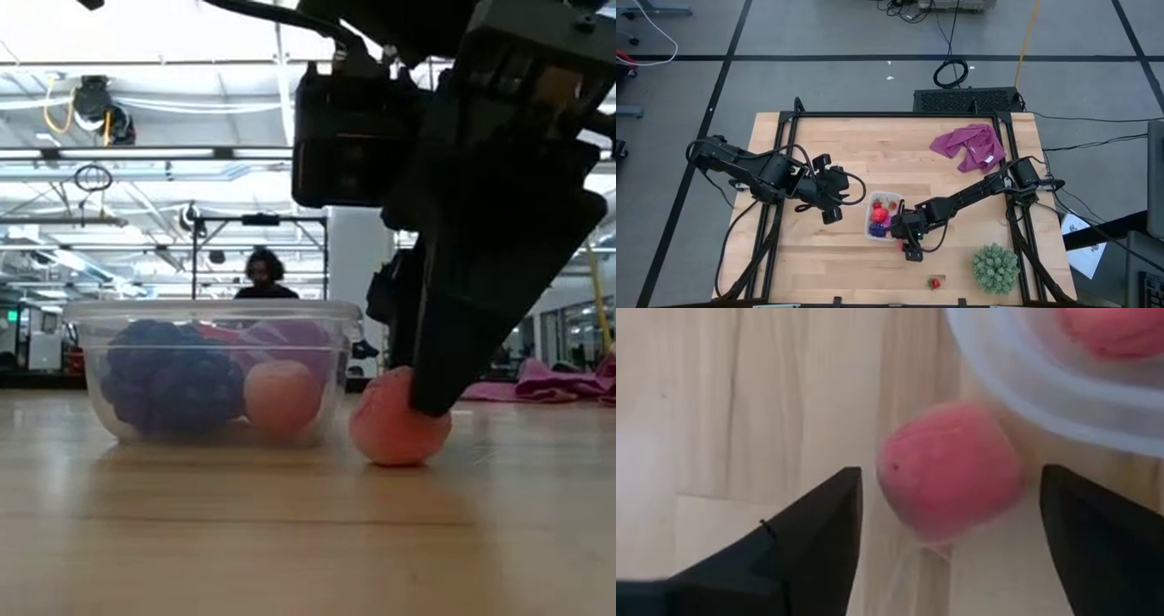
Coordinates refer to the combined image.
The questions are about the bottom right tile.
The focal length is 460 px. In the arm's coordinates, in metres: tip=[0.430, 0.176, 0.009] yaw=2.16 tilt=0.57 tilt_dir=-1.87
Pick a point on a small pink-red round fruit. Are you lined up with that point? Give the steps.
Small pink-red round fruit: pixel (950, 471)
Spot straight below the gripper: (950, 484)
Offset right in the image: about 0.002 m
Offset up in the image: about 0.003 m
Image right, in the arm's axes = (cos(yaw), sin(yaw)) = (cos(2.16), sin(2.16)) = (-0.556, 0.831)
Image up, in the arm's axes = (-sin(yaw), cos(yaw)) = (-0.831, -0.556)
Move = offset right * image right + offset up * image up = 0.002 * (-0.556, 0.831) + 0.003 * (-0.831, -0.556) = (-0.004, 0.000) m
Goal = tip + move = (0.430, 0.176) + (-0.004, 0.000) = (0.426, 0.176) m
Distance to move = sqrt((-0.004)^2 + 0.000^2) = 0.004 m
Lined up (within 0.02 m)? 0.004 < 0.02, so yes
